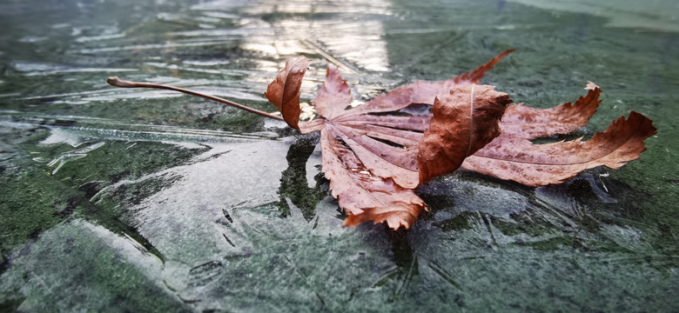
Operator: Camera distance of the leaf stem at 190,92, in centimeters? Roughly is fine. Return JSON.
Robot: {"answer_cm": 10}
